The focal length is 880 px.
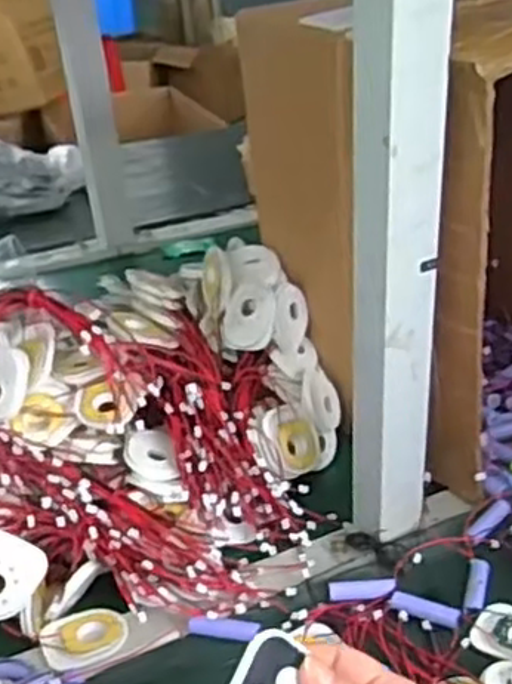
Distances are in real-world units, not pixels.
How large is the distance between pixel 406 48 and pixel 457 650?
0.371 metres

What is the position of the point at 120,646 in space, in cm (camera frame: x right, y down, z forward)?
(-9.5, 20.9, 59.5)

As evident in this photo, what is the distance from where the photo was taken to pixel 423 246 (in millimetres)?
574

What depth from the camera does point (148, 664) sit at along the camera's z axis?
1.973 ft

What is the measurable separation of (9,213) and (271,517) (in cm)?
75.8

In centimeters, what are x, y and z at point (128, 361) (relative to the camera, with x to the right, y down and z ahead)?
(-9.7, 1.9, 71.1)

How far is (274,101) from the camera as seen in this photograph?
741 mm

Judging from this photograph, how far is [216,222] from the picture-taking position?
1.259 metres

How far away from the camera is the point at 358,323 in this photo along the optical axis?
60.5 centimetres

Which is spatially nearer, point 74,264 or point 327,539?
point 327,539

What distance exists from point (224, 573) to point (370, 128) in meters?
0.310

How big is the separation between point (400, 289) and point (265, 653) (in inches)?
11.12

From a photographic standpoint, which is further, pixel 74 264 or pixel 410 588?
pixel 74 264

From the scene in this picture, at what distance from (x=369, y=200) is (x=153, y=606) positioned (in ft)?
1.007

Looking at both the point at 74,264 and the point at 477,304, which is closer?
the point at 477,304

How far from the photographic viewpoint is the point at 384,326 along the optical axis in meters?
0.585

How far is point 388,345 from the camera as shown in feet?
1.930

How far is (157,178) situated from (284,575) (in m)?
0.927

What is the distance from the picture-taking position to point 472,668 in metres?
0.549

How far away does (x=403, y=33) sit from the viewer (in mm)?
510

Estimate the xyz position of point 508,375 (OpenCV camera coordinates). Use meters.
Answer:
(0.231, 0.030, 0.803)
